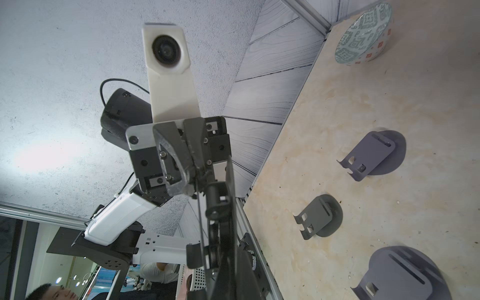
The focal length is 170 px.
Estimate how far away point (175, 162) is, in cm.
14.3
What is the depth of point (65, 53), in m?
0.48
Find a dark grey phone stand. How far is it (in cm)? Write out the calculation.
Position in the image: (320, 218)
Edges: (303, 225), (340, 207)
Size in the image = √((340 - 303)² + (225 - 207)²) = 41 px
Actual size ≈ 8.7 cm
Distance = focal length · actual size / size in the image = 170 · 8.7 / 41 = 36.1 cm
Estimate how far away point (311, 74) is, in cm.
56.9
